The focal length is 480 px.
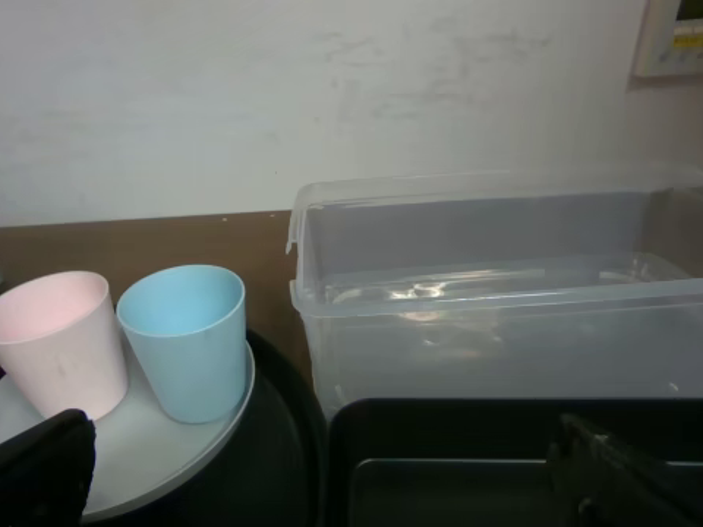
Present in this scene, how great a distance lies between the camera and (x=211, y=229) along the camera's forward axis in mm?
589

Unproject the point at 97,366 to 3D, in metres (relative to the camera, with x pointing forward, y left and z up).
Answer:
(0.288, 0.160, -0.065)

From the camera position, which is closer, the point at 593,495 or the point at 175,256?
the point at 593,495

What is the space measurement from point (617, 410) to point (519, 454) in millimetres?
59

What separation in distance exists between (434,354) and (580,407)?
0.281 ft

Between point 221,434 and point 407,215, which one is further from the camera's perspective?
point 407,215

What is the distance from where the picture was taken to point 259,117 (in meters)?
0.568

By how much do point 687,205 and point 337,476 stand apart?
0.358 meters

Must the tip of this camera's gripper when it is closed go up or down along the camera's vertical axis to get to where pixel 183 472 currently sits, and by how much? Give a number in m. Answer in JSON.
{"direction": "down", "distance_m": 0.081}

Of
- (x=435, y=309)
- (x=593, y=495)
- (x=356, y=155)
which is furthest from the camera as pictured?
(x=356, y=155)

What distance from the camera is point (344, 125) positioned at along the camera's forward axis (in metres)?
0.577

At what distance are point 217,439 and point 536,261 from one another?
0.329 metres

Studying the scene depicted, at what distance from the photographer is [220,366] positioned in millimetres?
277

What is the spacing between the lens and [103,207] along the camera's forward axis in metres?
0.620

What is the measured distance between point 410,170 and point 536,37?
0.199 m

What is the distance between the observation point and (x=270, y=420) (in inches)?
12.27

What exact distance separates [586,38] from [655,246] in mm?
252

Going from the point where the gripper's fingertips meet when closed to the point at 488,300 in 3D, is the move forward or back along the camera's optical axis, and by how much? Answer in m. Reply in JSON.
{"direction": "forward", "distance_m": 0.152}

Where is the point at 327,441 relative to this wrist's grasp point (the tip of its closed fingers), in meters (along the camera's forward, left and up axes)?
(0.171, 0.007, -0.065)

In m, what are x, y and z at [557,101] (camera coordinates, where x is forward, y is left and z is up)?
(0.571, -0.240, 0.190)

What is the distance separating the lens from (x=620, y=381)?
0.310 meters

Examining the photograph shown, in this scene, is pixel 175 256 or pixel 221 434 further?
pixel 175 256

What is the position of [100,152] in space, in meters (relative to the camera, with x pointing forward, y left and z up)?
(0.583, 0.321, 0.141)

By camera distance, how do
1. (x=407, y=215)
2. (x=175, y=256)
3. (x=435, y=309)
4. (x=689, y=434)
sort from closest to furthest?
(x=435, y=309)
(x=689, y=434)
(x=407, y=215)
(x=175, y=256)

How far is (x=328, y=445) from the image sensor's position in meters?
0.263

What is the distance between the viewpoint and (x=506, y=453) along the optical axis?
0.283m

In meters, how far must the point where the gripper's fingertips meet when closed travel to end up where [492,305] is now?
0.171
